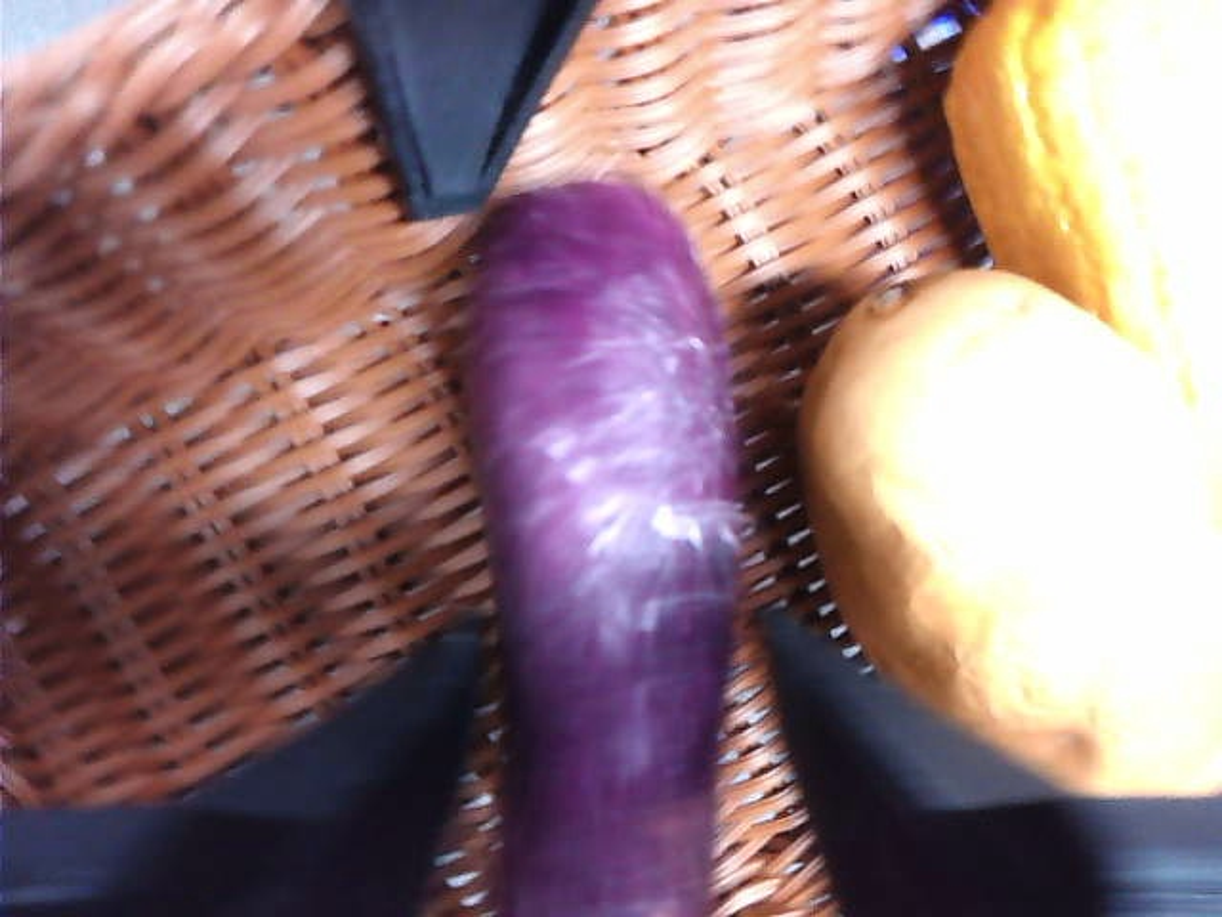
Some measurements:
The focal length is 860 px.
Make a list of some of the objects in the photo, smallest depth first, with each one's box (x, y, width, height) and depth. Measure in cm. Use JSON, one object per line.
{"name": "yellow potato", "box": [800, 271, 422, 524], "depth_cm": 12.1}
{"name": "brown wicker basket", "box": [0, 0, 983, 917], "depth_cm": 15.3}

